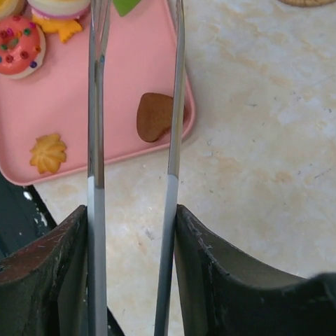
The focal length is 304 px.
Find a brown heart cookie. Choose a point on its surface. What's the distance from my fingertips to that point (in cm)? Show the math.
Where the fingertips would meet: pixel (133, 212), depth ≈ 14.9 cm
Brown heart cookie: pixel (155, 115), depth ≈ 29.3 cm
Ahead = object depth - fingertip depth = 29.3 - 14.9 = 14.4 cm
Right of the fingertips ≈ 1.7 cm
Down from the fingertips ≈ -7.3 cm
Distance = √(ahead² + right² + down²) = √(14.4² + 1.7² + (-7.3)²) = 16.2 cm
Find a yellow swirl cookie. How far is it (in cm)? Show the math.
Location: (49, 154)
Edge pixels: (48, 134), (48, 172)
Size in pixels = 172 - 134 = 38 px
Physical size ≈ 4.1 cm
Distance = focal length · physical size / size in pixels = 304 · 4.1 / 38 = 32.8 cm
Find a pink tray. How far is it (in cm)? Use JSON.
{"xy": [125, 63], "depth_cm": 31.5}
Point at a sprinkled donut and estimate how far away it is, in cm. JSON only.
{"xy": [14, 43], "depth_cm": 31.9}
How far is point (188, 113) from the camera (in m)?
0.29
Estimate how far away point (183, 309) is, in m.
0.11
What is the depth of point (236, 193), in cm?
28.0
